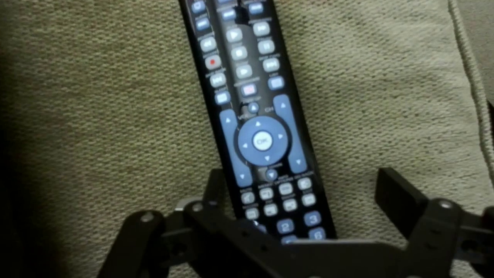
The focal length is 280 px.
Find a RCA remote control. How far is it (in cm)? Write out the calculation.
Pixel: (234, 30)
Endpoints: (213, 130), (301, 107)
Size in pixels = sqrt((301 - 213)^2 + (130 - 107)^2) = 91 px
Real size: about 4.2 cm
Distance from the camera = focal length * real size / size in pixels = 280 * 4.2 / 91 = 12.9 cm
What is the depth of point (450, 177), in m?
0.155
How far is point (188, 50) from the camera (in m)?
0.159
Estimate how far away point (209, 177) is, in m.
0.150
